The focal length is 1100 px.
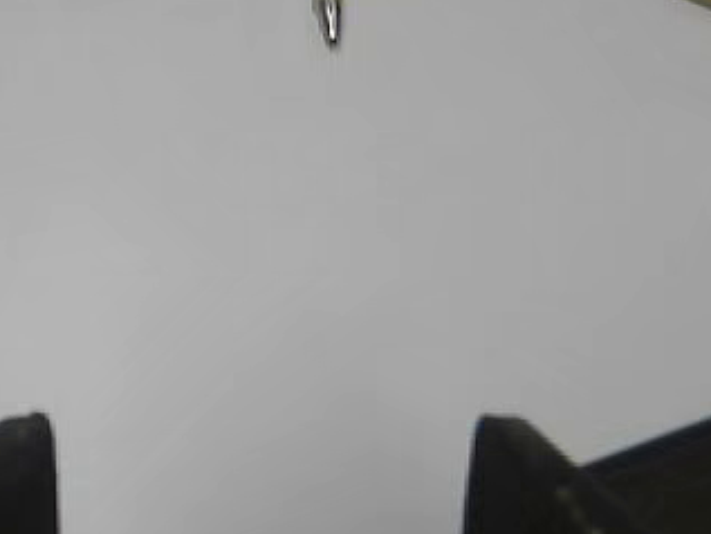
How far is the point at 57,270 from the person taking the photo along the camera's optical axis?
34.5cm

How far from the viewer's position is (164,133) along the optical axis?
1.202 ft

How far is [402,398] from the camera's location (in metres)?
0.340

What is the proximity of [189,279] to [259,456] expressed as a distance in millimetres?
60

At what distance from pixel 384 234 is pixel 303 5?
0.305 ft

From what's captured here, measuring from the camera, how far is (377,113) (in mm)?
376

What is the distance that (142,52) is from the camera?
378 millimetres

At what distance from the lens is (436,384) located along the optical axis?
0.342 meters

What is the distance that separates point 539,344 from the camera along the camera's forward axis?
350mm

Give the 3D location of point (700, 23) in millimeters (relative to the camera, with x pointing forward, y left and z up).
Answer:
(400, -120, 86)

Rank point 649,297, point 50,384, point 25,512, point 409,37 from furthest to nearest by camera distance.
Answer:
point 409,37
point 649,297
point 50,384
point 25,512

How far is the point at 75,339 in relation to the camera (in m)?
0.337

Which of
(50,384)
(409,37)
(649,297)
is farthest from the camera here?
(409,37)

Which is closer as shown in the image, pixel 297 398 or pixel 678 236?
pixel 297 398

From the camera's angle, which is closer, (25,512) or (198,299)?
(25,512)

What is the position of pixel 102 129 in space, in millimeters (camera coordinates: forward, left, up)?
(365, 86, 47)

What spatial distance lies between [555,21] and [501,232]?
0.086 m

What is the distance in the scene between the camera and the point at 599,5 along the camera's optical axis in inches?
15.74

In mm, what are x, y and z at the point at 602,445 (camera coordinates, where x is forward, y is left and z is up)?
(340, -72, -52)

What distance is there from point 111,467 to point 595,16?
0.228 m

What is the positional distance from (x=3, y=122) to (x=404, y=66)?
0.140 m

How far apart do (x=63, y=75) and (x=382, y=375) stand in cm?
15.0

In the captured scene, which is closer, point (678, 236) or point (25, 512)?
point (25, 512)
